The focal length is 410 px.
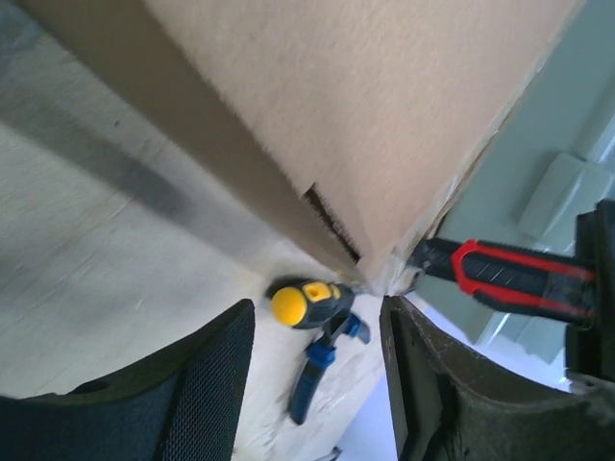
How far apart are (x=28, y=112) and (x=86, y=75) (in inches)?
0.64

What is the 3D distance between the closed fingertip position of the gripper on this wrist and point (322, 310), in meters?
0.097

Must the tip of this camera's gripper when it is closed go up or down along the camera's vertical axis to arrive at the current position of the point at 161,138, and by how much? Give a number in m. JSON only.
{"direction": "up", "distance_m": 0.054}

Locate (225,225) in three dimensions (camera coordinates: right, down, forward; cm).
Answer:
(-3.4, -0.2, 18.0)

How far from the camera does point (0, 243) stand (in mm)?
113

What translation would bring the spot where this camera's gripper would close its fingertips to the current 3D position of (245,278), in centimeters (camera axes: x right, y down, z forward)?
(-3.7, -0.1, 6.5)

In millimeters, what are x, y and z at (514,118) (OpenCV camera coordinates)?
(218, -118, 414)

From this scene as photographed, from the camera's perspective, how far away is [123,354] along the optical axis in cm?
17.1

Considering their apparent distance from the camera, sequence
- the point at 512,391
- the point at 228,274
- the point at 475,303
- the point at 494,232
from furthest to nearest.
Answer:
the point at 475,303 → the point at 494,232 → the point at 228,274 → the point at 512,391

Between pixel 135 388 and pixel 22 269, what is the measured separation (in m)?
0.072

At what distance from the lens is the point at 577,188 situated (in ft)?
1.236

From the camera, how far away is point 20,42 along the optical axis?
9.5 centimetres

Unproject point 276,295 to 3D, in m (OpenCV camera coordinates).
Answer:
(-0.017, 0.036, 0.232)

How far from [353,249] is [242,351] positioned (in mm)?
52

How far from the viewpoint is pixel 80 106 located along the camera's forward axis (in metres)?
0.111

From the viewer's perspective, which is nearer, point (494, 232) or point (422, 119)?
point (422, 119)

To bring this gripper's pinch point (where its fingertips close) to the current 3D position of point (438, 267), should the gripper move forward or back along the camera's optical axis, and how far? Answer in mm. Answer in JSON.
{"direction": "forward", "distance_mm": 48}

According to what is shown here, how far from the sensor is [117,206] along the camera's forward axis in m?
0.135

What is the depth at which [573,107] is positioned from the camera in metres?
0.374

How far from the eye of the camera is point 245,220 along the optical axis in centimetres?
18.8

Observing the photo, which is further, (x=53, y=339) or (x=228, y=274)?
(x=228, y=274)

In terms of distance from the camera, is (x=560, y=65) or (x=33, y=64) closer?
(x=33, y=64)

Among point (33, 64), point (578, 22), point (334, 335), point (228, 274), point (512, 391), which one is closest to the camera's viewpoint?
point (512, 391)

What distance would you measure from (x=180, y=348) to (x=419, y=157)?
0.107m

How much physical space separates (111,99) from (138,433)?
0.091 metres

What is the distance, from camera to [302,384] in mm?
356

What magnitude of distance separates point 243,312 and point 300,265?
0.132 m
